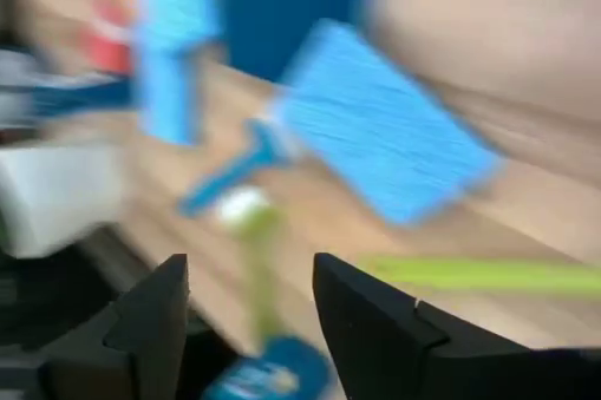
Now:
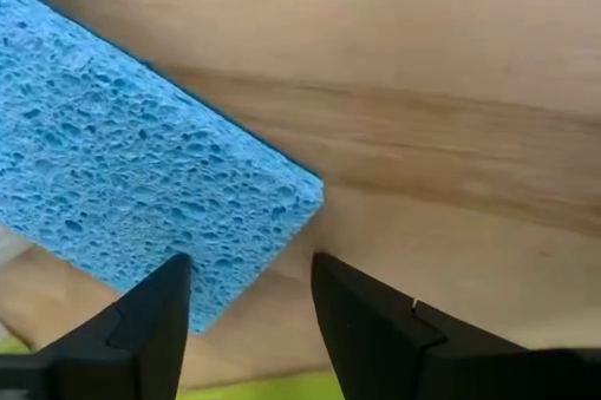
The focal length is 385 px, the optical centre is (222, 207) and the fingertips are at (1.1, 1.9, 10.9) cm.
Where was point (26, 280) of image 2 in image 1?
[298, 175]
